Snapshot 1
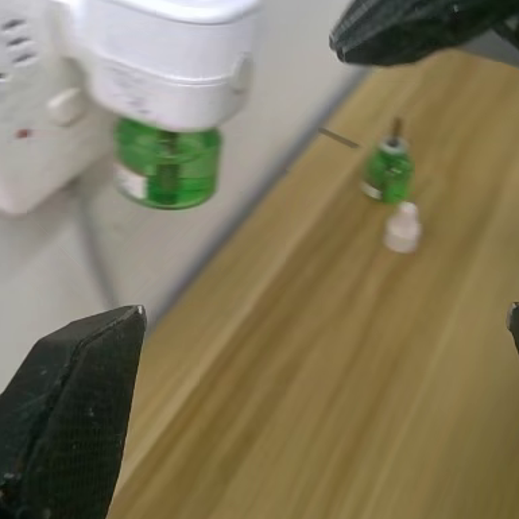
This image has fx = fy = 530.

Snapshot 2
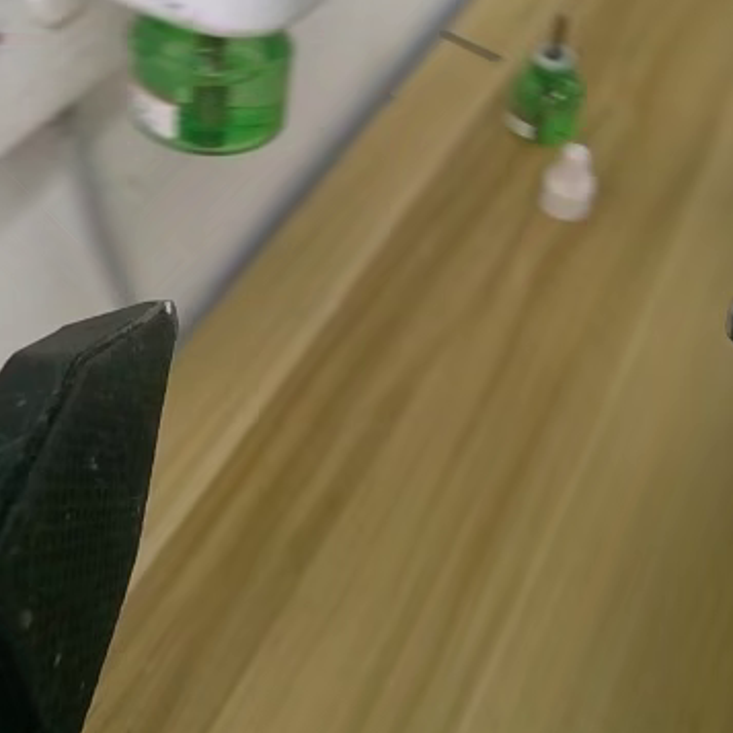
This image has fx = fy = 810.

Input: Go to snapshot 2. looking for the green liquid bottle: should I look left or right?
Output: left
